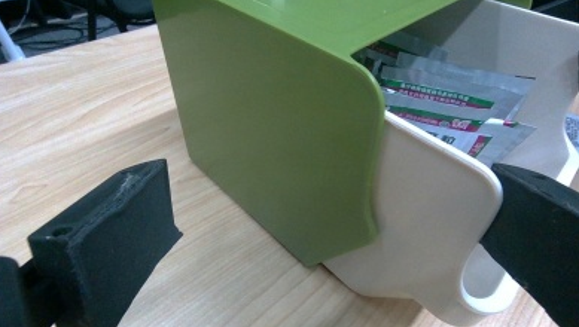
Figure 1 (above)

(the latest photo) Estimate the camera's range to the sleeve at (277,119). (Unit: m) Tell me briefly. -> Estimated at 0.132 meters.
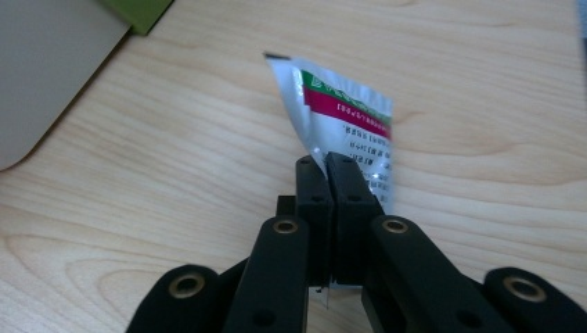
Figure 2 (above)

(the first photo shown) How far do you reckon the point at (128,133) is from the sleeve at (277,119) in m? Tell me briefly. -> Approximately 0.177 meters.
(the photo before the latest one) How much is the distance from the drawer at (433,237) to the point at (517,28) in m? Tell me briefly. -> approx 0.138 meters
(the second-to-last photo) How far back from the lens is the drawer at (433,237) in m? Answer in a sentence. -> Its depth is about 0.094 meters.
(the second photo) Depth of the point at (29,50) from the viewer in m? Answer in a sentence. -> That's 0.128 meters.
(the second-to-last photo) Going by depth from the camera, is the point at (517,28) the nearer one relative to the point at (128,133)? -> Yes.
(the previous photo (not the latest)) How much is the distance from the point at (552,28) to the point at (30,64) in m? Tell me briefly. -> Somewhere around 0.420 meters.
